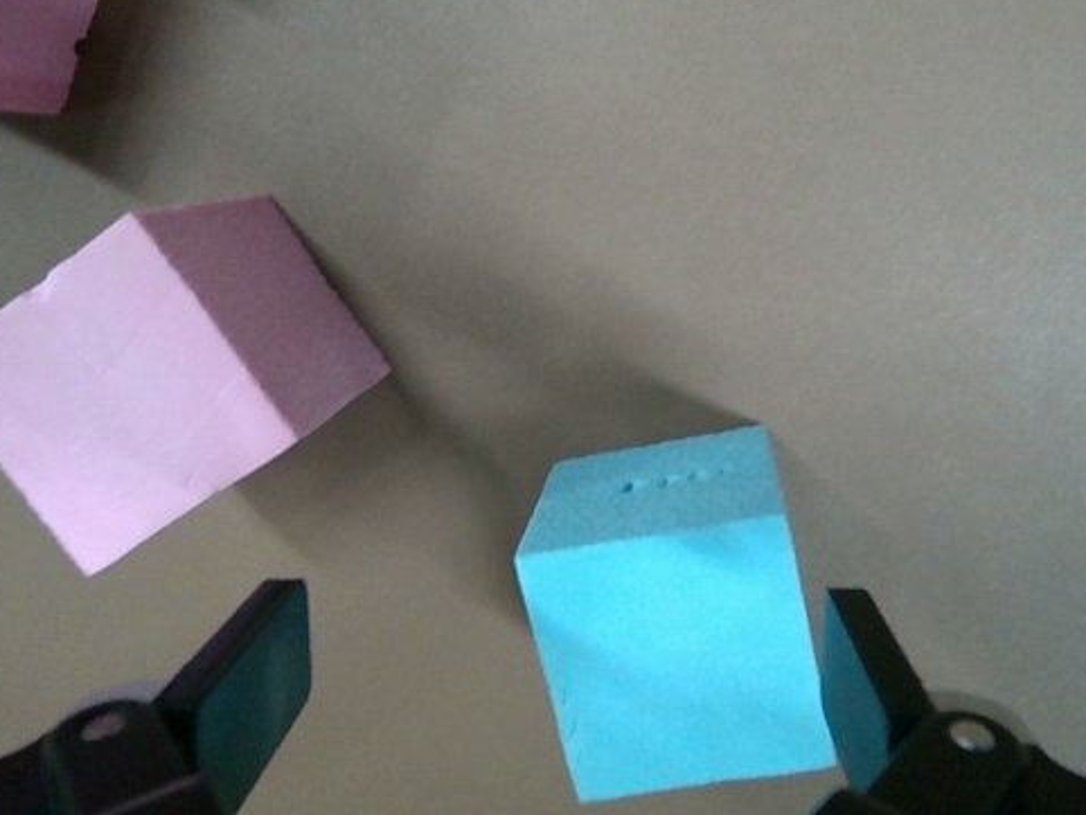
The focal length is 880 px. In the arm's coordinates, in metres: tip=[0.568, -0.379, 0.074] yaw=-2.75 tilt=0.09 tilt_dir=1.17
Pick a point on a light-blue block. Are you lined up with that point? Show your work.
Light-blue block: at (656, 552)
Where the gripper would land: (580, 576)
Gap right in the picture: about 0.017 m
Gap up in the picture: about 0.006 m
Picture right, in the arm's axes = (cos(yaw), sin(yaw)) = (cos(-2.75), sin(-2.75)) = (-0.924, -0.382)
Picture up, in the arm's axes = (-sin(yaw), cos(yaw)) = (0.382, -0.924)
Move = gap right * picture right + gap up * picture up = 0.017 * (-0.924, -0.382) + 0.006 * (0.382, -0.924) = (-0.013, -0.012) m
Goal = tip + move = (0.568, -0.379) + (-0.013, -0.012) = (0.555, -0.391) m
Distance to move = sqrt((-0.013)^2 + (-0.012)^2) = 0.018 m
Lined up (within 0.02 m)? 0.018 < 0.02, so yes
